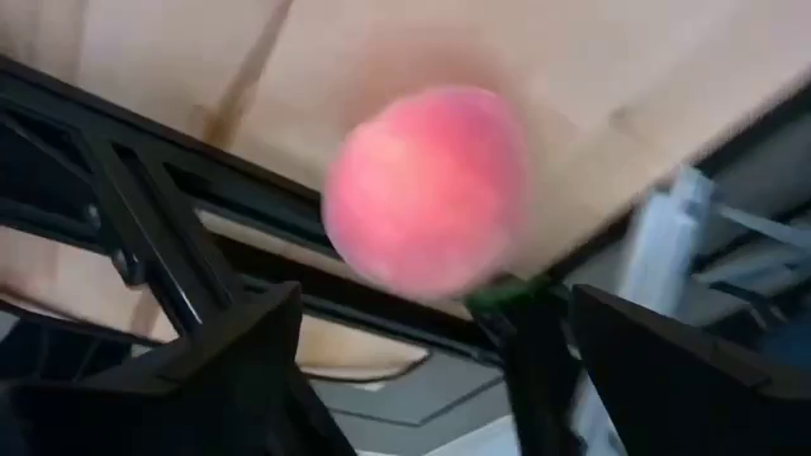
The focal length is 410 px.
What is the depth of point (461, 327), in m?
0.274
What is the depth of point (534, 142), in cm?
19.2
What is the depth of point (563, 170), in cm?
20.6
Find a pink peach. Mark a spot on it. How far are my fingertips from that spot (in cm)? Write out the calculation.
Where the fingertips would meet: pixel (446, 302), depth ~ 11.0 cm
Pink peach: pixel (425, 190), depth ~ 13.5 cm
Ahead = object depth - fingertip depth = 13.5 - 11.0 = 2.5 cm
Right of the fingertips ~ -0.5 cm
Down from the fingertips ~ -3.2 cm
Straight-line distance = sqrt(ahead**2 + right**2 + down**2) = sqrt(2.5**2 + (-0.5)**2 + (-3.2)**2) = 4.1 cm
